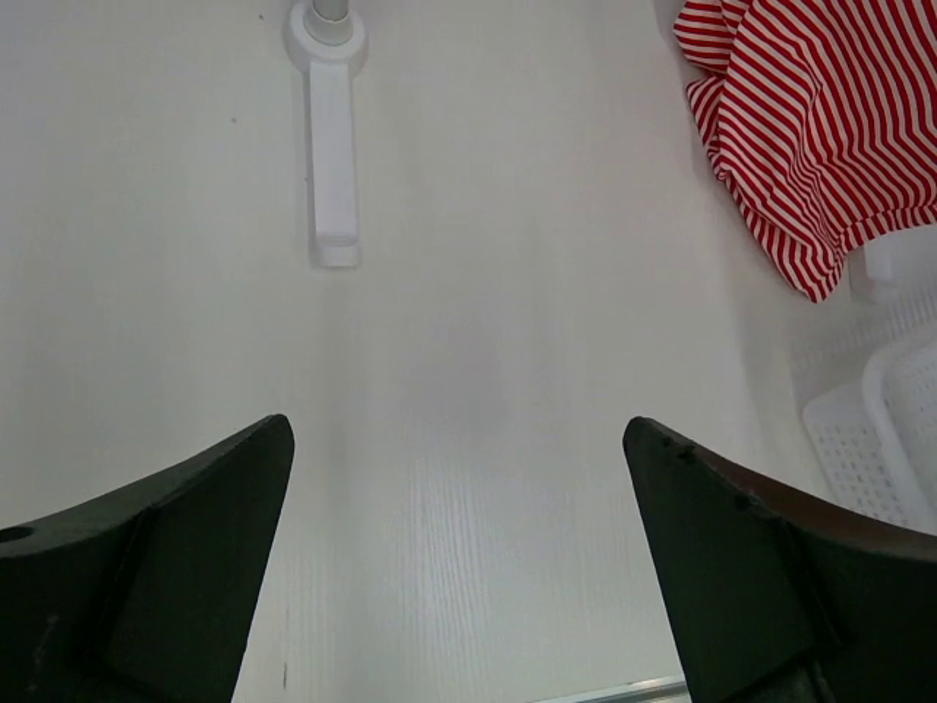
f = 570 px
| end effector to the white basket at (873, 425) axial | 138 mm |
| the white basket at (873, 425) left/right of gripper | Right |
